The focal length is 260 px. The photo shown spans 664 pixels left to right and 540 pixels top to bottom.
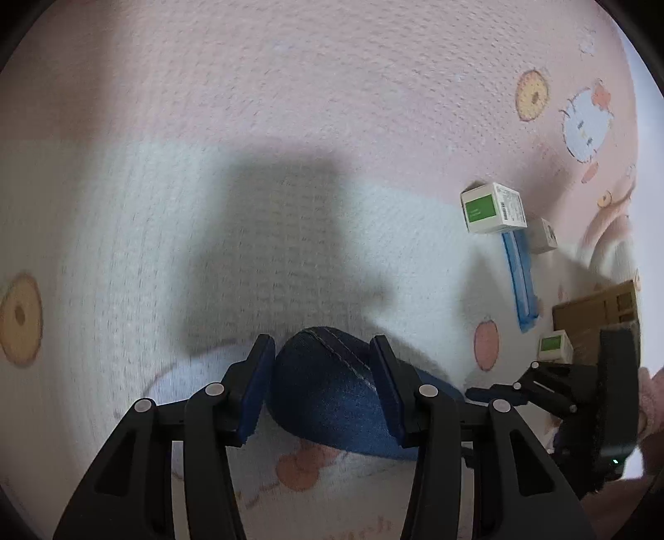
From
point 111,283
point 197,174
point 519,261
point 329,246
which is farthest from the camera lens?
point 519,261

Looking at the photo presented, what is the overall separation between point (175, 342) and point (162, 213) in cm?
6.8

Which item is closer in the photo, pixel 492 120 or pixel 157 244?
pixel 157 244

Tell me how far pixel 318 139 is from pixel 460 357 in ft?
0.674

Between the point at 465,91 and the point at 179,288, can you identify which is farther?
the point at 465,91

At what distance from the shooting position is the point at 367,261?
0.169 meters

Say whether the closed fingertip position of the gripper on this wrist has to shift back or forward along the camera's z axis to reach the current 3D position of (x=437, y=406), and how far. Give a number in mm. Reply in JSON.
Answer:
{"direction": "back", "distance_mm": 67}

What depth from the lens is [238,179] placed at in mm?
139

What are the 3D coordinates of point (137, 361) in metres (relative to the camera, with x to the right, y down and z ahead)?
(-0.094, 0.041, 0.094)

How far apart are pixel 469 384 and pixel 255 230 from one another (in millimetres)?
217

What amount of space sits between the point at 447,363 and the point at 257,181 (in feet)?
0.641

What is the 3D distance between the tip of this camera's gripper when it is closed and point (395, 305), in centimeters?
6.3

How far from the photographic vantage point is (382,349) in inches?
3.91

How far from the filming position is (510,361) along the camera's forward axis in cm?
23.1

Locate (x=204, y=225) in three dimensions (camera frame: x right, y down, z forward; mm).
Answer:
(-67, -27, 124)

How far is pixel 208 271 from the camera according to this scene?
12.3 cm

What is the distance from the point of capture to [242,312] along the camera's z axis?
12.8 cm

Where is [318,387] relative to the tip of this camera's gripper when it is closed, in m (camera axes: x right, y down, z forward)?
(-0.004, 0.018, -0.016)

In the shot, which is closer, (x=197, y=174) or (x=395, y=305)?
(x=197, y=174)

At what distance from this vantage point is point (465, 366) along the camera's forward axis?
194 millimetres

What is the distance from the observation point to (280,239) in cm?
14.6

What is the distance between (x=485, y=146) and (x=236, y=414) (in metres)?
0.280

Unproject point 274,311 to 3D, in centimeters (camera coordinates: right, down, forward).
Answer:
(-2.9, 1.9, 13.6)

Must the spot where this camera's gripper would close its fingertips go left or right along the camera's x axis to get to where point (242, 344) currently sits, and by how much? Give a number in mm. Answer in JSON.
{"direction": "left", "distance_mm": 44}

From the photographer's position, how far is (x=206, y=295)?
0.120 metres

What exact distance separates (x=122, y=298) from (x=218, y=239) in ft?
0.203

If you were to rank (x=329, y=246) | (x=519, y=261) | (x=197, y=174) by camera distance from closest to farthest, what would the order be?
(x=197, y=174) → (x=329, y=246) → (x=519, y=261)
